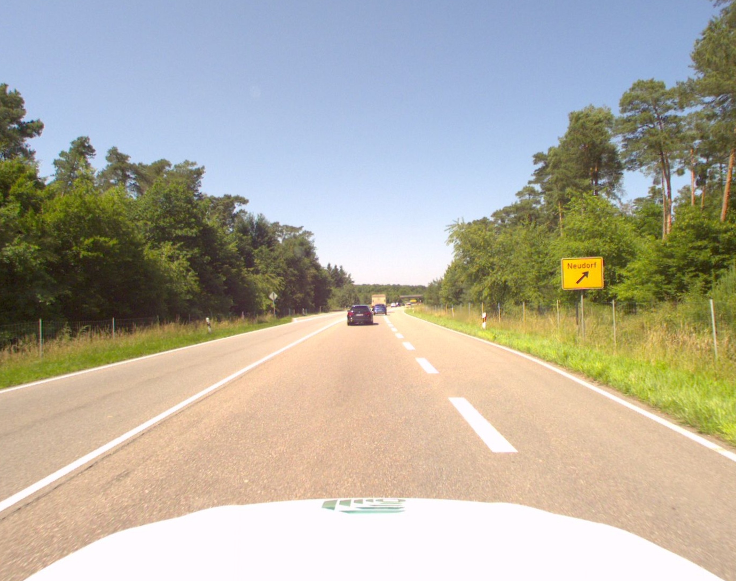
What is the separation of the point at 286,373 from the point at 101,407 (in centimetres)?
422

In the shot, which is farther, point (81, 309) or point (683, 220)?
point (683, 220)

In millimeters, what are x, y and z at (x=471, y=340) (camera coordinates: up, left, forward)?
(-1921, -3976, 19946)

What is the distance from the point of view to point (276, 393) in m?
8.72

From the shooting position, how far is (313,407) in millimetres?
7507

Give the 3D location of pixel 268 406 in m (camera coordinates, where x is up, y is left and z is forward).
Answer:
(-1.72, 1.49, 7.72)

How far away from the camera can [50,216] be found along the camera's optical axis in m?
24.7

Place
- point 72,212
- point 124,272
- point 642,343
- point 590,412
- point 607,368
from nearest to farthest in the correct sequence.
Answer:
point 590,412, point 607,368, point 642,343, point 72,212, point 124,272

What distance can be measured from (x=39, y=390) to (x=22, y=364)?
16.2ft

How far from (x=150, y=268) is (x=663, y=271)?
3056 centimetres

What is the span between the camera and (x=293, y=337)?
23.7 m

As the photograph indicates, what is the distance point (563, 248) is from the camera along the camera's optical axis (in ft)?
147

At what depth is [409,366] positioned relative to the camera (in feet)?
40.3

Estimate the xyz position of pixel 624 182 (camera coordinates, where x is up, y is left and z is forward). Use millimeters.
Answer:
(12974, -31218, 64176)

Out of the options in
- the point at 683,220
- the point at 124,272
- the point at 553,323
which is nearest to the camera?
the point at 553,323

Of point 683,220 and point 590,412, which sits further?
point 683,220

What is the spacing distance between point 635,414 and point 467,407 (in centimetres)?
216

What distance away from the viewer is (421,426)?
20.5ft

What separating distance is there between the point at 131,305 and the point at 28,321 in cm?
681

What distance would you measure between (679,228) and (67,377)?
31.5 meters

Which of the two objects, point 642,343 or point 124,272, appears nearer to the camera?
point 642,343

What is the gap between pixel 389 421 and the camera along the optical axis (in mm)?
6617

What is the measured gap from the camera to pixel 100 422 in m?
6.69
